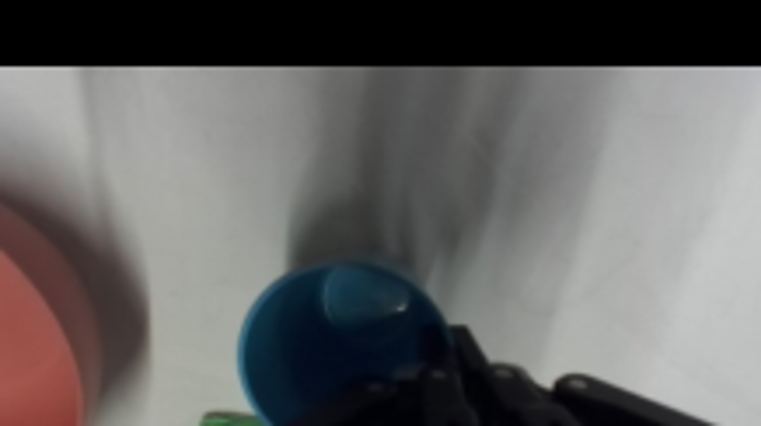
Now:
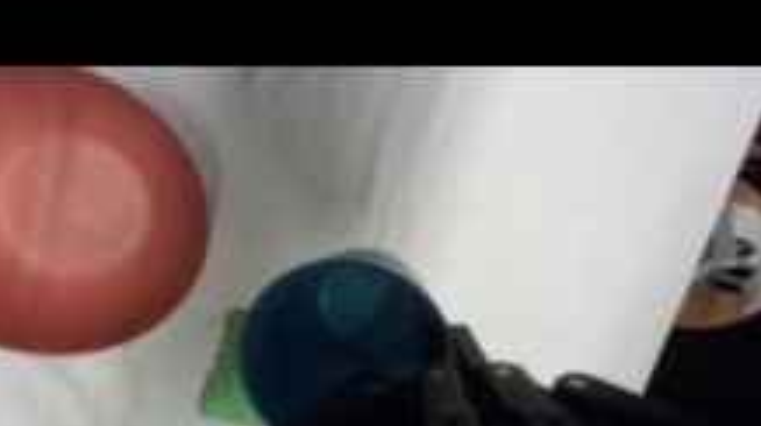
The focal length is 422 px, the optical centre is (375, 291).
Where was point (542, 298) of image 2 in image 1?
[729, 336]
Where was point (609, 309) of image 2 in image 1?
out of view
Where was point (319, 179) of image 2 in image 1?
[286, 214]
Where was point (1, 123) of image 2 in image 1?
out of view
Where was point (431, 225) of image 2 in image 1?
[494, 250]
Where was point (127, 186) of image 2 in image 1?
[14, 280]
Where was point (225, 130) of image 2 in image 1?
[122, 171]
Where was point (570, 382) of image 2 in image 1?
on the gripper
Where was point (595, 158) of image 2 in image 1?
out of view
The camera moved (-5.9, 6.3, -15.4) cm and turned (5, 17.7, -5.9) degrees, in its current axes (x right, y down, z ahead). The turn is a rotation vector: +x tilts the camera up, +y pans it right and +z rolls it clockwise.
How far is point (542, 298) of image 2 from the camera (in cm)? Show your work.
In image 1: (729, 336)
Lens distortion: small
Without the rotation = (729, 336) rotated by (-5, -17.7, 5.9) degrees = (545, 387)
Disparity in y = 387 - 298 = 89 px
Pixels from centre = 387 - 291 = 96 px
Depth = (focal length * move down - pixels from centre * move ahead) / disparity = (422 * 6.3 - 96 * (-15.4)) / 89 = (2658.6 - (-1478.4)) / 89 = 4137 / 89 = 46.5 cm
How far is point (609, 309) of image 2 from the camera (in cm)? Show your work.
In image 1: out of view, so can't triangulate
Estimated depth: about 50.7 cm
